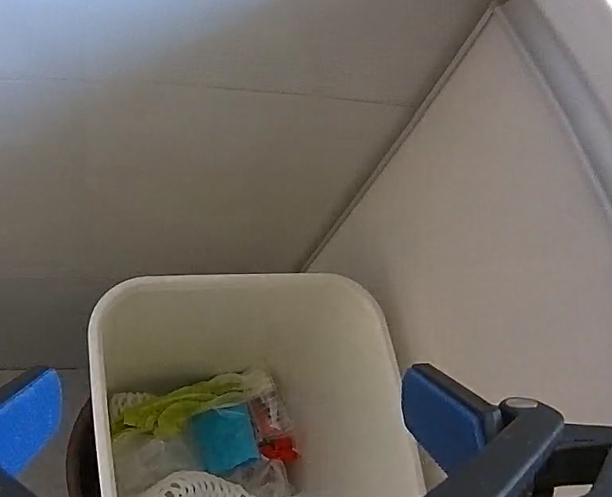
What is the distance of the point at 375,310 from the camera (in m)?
0.458

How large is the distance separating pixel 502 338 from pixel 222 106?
0.738 ft

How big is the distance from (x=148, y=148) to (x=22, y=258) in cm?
18.1

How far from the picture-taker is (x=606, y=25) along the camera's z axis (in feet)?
0.767

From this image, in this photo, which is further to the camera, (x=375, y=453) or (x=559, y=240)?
(x=375, y=453)

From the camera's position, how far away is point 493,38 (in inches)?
13.22

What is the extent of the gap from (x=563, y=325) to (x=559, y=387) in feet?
0.109

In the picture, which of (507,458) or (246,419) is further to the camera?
(246,419)

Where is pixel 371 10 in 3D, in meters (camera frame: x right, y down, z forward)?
(0.040, -0.135, 0.322)

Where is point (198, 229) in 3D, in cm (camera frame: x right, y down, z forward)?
(-9.0, -1.6, 49.5)

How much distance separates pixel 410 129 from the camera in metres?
0.426

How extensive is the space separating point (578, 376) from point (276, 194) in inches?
10.86

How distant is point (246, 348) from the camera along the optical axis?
1.741 feet

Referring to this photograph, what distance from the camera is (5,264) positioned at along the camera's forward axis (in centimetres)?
48.1

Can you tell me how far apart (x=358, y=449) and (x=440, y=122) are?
0.845 ft

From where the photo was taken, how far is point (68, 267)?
509 millimetres

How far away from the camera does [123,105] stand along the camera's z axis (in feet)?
1.148

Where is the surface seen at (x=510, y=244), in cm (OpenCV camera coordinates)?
(12.0, -0.2, 33.5)

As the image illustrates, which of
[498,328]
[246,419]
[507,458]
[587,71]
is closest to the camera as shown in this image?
[507,458]

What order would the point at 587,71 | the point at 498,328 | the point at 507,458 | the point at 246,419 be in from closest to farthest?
the point at 507,458
the point at 587,71
the point at 498,328
the point at 246,419

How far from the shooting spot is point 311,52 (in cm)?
34.3

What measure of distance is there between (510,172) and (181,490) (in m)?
0.311
